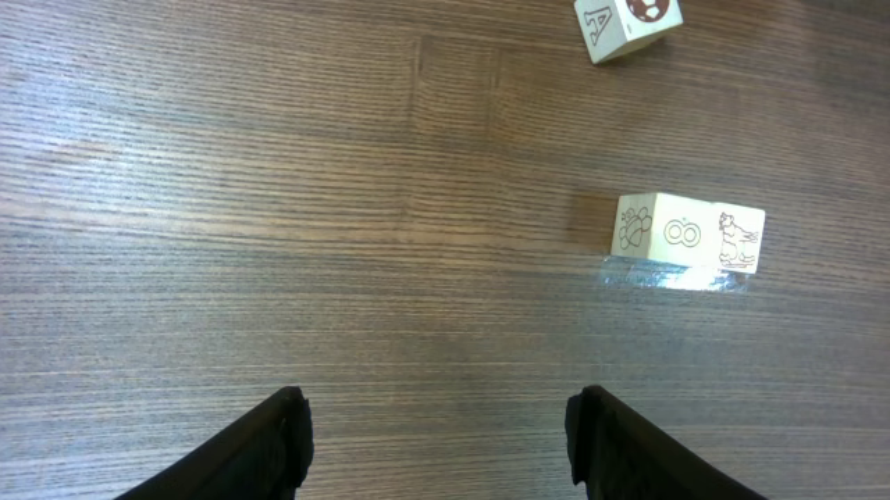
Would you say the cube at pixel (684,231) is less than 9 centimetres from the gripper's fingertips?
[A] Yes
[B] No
B
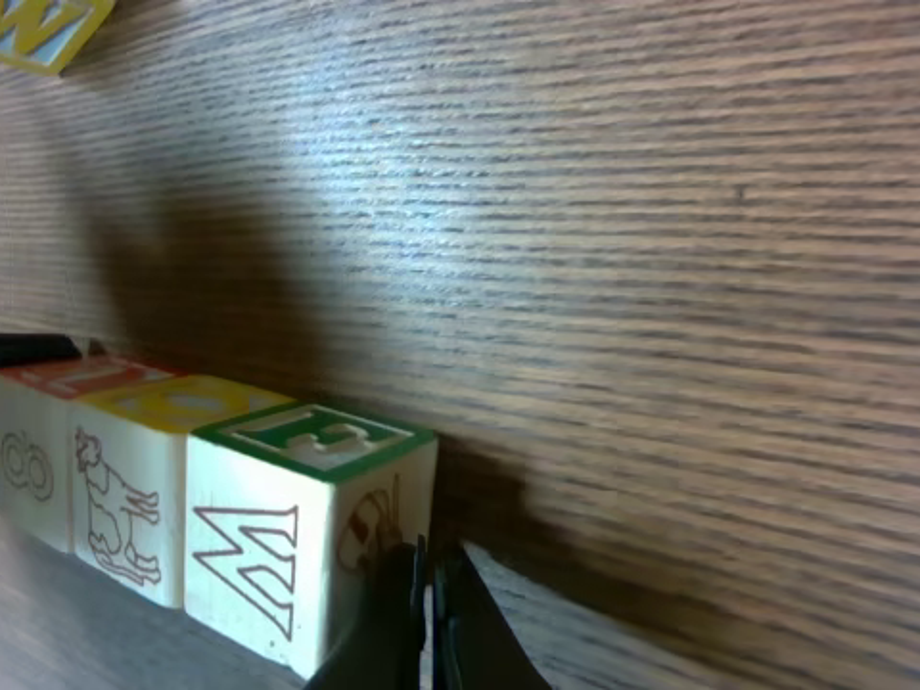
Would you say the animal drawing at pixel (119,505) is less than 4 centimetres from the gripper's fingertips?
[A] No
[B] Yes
A
